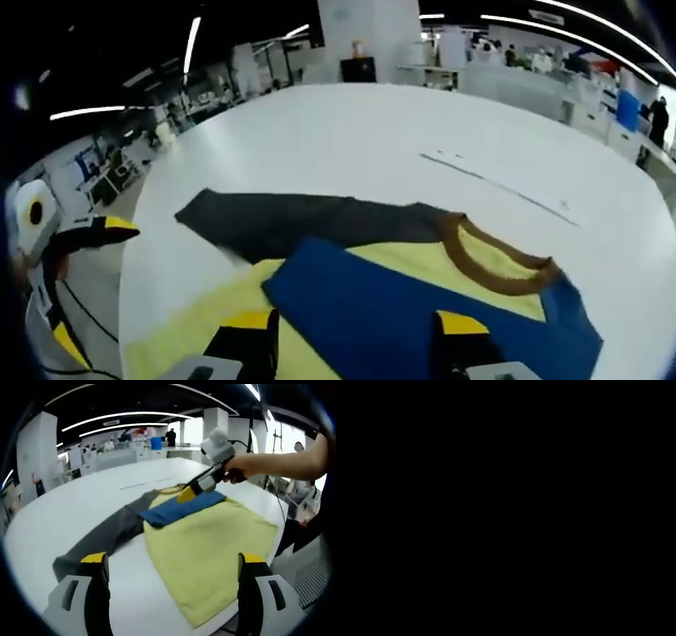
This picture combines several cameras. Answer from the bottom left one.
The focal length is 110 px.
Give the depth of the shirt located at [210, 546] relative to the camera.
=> 0.233m
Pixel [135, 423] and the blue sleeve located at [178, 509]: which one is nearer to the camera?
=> the blue sleeve located at [178, 509]
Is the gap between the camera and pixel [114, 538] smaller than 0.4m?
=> yes
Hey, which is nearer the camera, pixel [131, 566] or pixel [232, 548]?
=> pixel [131, 566]
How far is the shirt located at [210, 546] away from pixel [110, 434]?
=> 6.620m
